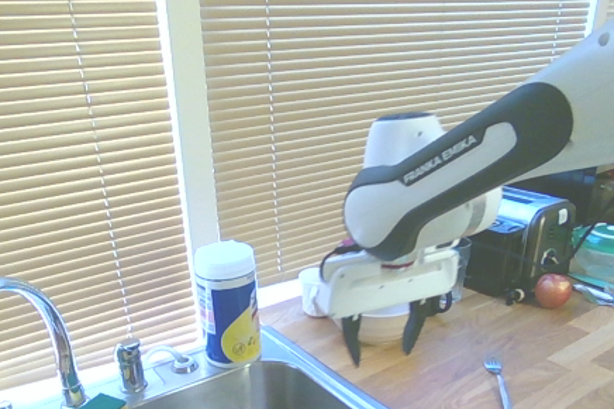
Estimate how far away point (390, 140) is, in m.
0.634
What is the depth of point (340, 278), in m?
0.708
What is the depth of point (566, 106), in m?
0.403
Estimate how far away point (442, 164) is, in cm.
48.1
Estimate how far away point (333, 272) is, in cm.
70.4
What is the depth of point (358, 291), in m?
0.727
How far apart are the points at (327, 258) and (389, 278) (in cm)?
9.6
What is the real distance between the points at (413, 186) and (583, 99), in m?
0.151
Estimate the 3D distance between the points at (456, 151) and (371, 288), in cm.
29.1
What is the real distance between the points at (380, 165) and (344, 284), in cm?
15.7
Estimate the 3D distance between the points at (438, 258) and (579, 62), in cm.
36.5
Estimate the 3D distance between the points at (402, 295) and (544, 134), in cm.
36.8
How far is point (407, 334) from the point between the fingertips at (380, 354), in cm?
4.9
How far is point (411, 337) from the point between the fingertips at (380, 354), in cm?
5.1
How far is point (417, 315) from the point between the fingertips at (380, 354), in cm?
8.0
